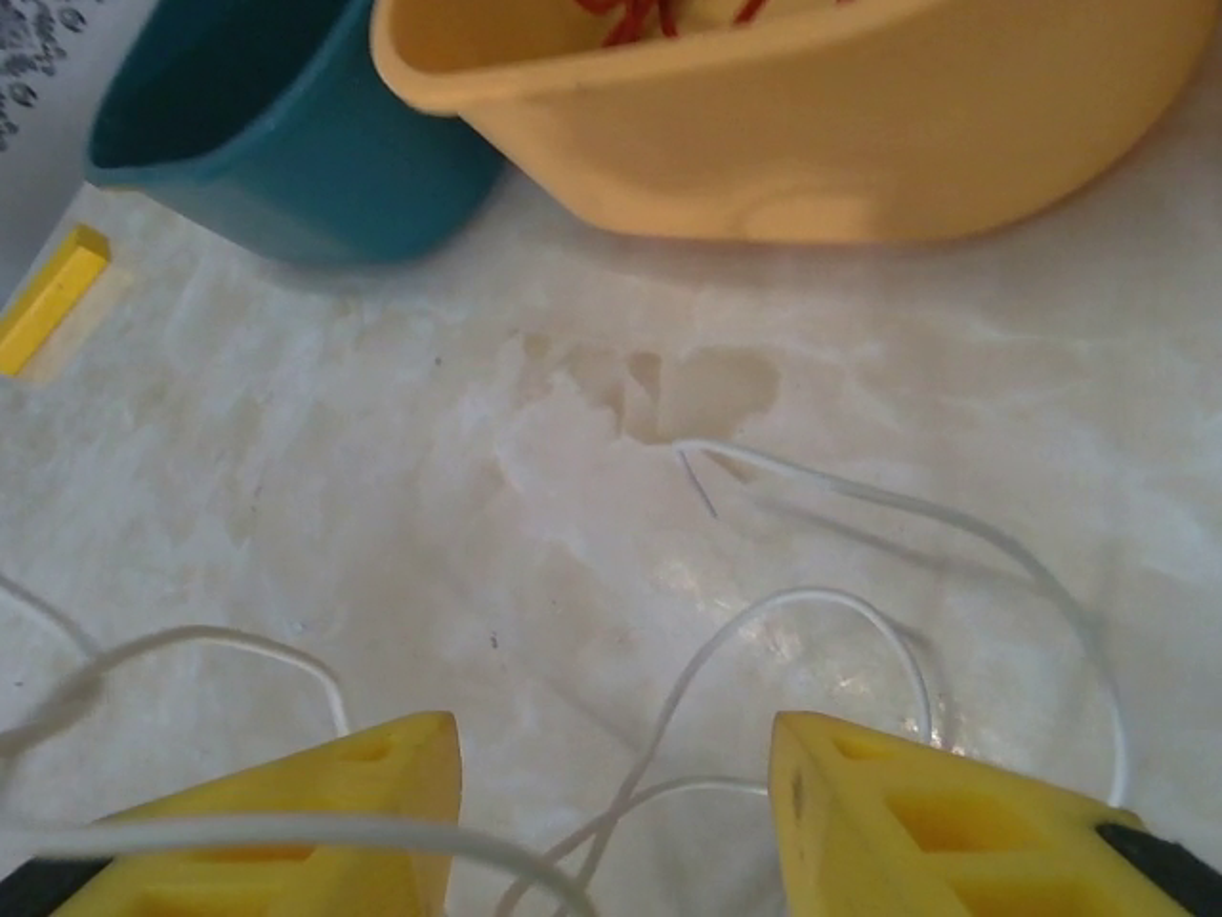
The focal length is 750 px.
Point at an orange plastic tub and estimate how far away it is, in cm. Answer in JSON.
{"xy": [860, 134], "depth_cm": 11.0}
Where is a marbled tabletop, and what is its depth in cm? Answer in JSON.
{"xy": [384, 440], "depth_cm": 21.7}
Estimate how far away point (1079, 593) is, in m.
0.113
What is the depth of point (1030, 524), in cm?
12.0
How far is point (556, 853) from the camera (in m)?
0.143
